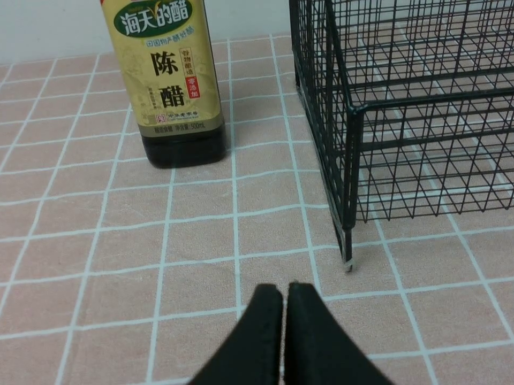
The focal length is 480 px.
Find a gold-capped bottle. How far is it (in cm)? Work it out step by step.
Pixel: (169, 80)
Endpoints: (125, 86), (215, 71)
Apparent size = √((215 - 125)² + (86 - 71)²) = 91 px
Physical size ≈ 6.0 cm
Distance from the camera = focal length × physical size / apparent size = 480 × 6.0 / 91 = 31.6 cm
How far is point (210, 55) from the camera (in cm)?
32.2
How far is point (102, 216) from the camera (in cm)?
33.7
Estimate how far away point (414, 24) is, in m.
0.557
